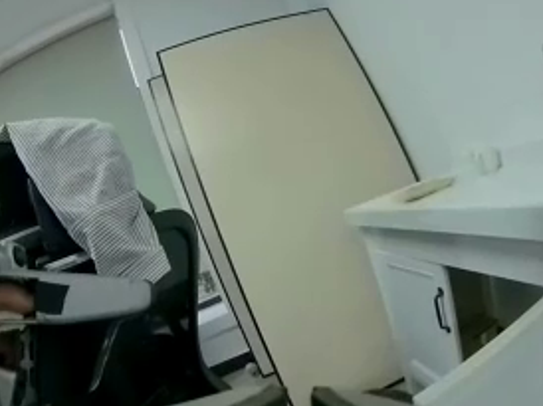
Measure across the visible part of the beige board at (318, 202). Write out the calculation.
Real size ~ 85.4 cm
Endpoints: (224, 240), (408, 168)
Apparent size = sqrt((408 - 224)**2 + (240 - 168)**2) = 198 px
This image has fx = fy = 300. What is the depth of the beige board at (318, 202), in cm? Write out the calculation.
Distance from the camera = focal length * real size / apparent size = 300 * 85.4 / 198 = 129.4 cm
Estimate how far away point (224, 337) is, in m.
1.776
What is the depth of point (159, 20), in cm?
151.9
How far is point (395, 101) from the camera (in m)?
1.210
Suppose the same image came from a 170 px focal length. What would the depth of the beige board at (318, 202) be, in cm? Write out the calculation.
Distance from the camera = focal length * real size / apparent size = 170 * 85.4 / 198 = 73.3 cm
